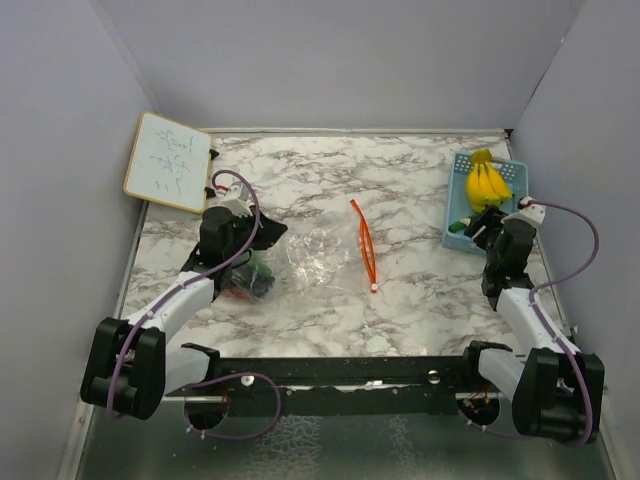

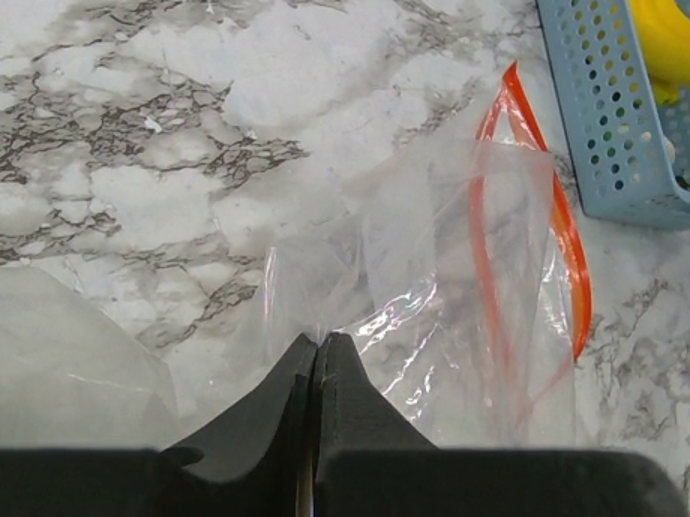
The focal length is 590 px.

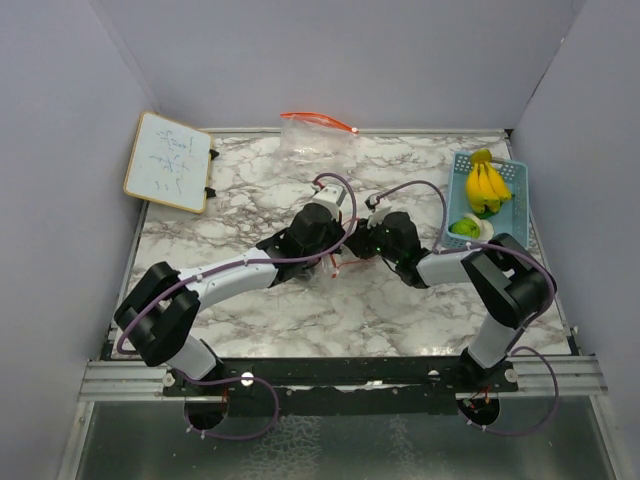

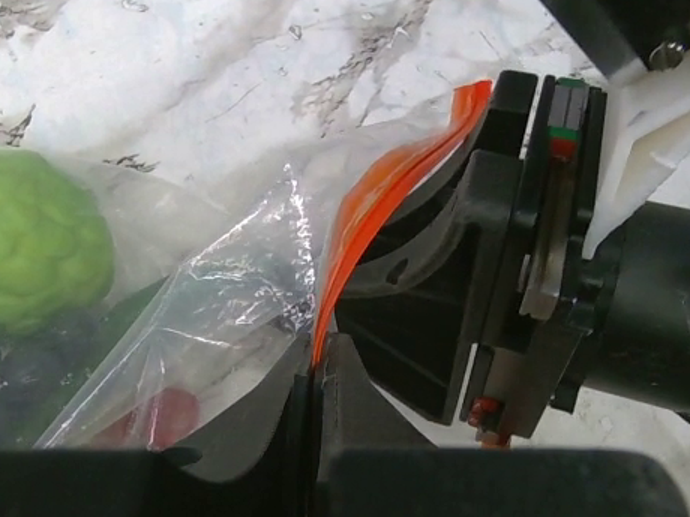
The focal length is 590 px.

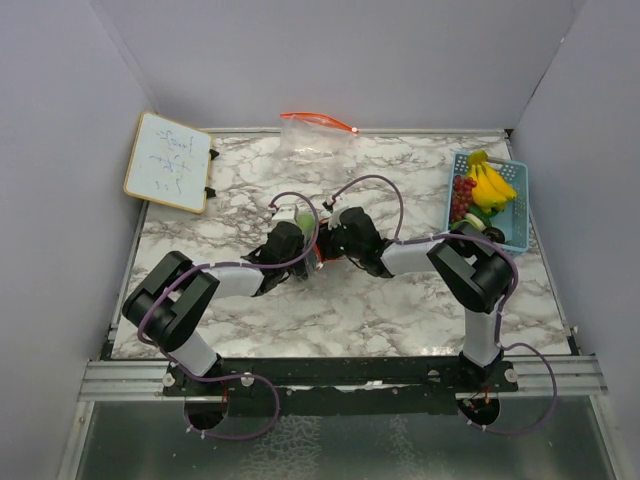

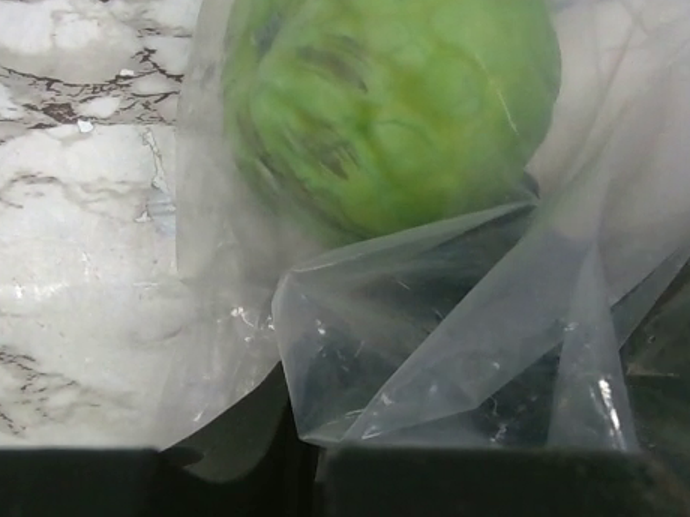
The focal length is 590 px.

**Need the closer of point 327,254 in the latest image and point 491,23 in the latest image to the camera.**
Of point 327,254 in the latest image and point 491,23 in the latest image, the shallower in depth is point 491,23 in the latest image.

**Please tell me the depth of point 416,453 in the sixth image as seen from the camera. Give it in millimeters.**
The distance from the camera to point 416,453 in the sixth image is 33 millimeters.

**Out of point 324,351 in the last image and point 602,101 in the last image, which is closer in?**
Point 324,351 in the last image and point 602,101 in the last image differ in depth, and the closer of them is point 324,351 in the last image.

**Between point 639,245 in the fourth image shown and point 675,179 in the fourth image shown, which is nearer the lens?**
Between point 675,179 in the fourth image shown and point 639,245 in the fourth image shown, the lens is nearest to point 639,245 in the fourth image shown.

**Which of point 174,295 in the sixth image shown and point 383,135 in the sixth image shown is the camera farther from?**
Measured from the camera, the farther of point 174,295 in the sixth image shown and point 383,135 in the sixth image shown is point 174,295 in the sixth image shown.

